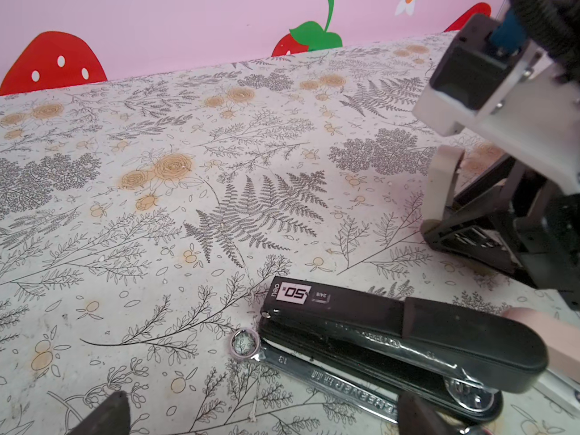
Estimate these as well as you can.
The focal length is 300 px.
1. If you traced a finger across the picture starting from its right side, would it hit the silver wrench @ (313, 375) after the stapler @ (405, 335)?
Yes
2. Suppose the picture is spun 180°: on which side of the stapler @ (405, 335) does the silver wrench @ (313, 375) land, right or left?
Right
